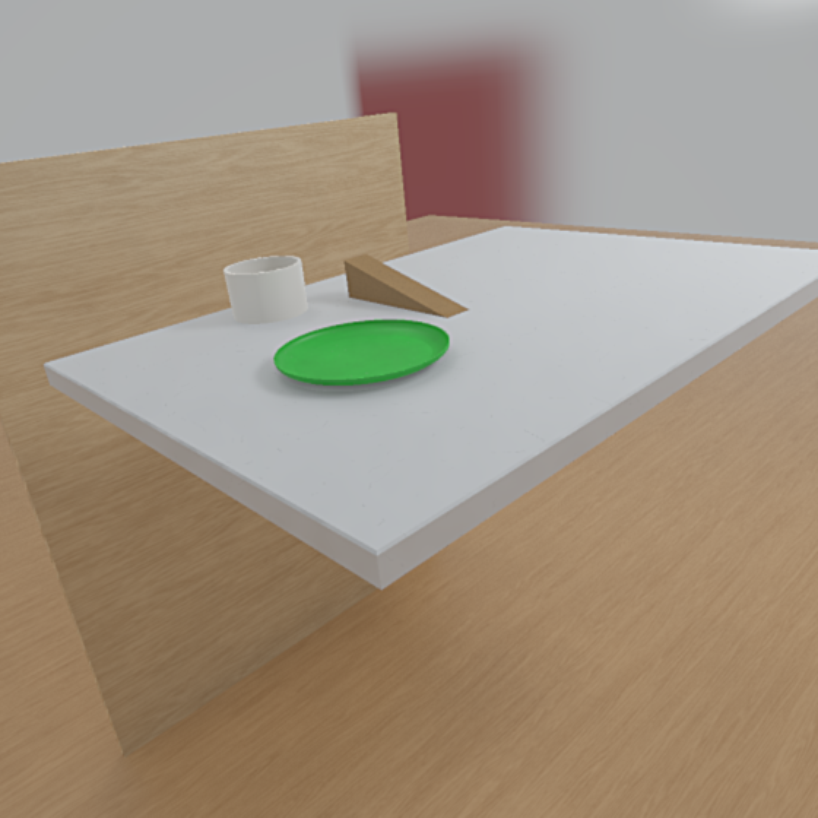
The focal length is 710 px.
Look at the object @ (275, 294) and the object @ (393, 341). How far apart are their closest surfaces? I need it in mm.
119
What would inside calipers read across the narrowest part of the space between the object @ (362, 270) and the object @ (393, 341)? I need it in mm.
64
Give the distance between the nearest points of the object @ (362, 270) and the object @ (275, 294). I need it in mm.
60
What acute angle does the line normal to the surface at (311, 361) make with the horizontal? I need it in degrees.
90
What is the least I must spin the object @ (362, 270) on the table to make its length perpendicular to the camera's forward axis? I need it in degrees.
47
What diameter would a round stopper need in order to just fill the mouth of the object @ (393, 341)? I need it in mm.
184
